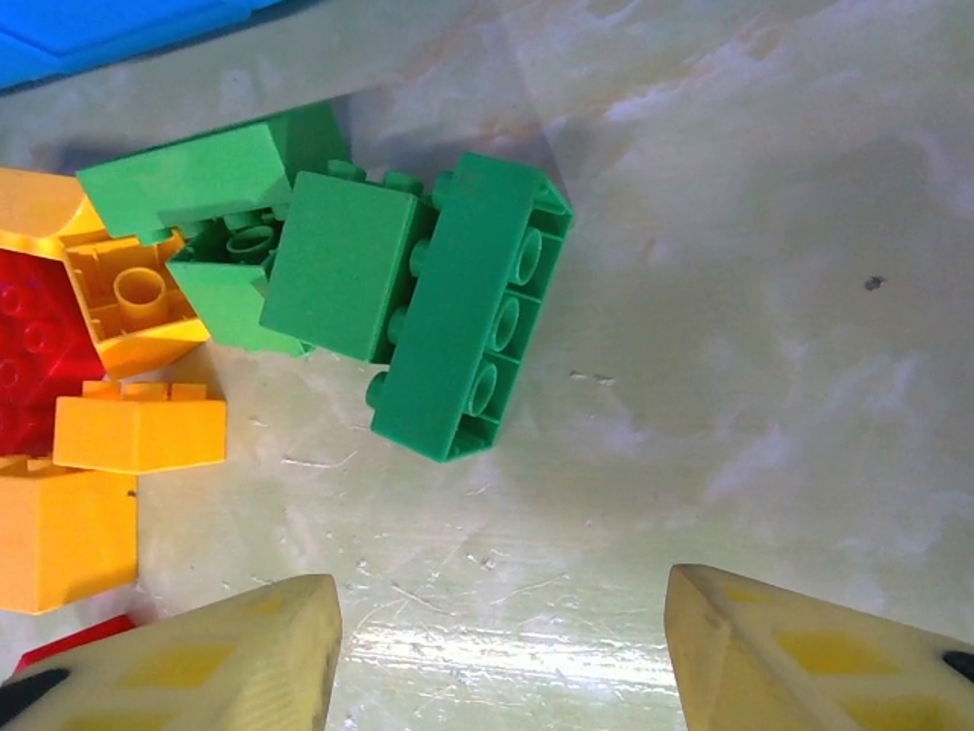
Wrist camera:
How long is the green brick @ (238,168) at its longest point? about 69 mm
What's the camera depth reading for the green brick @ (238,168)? about 144 mm
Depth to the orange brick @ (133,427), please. about 154 mm
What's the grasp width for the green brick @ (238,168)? about 19 mm
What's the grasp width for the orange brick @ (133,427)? about 24 mm
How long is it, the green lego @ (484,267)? about 63 mm
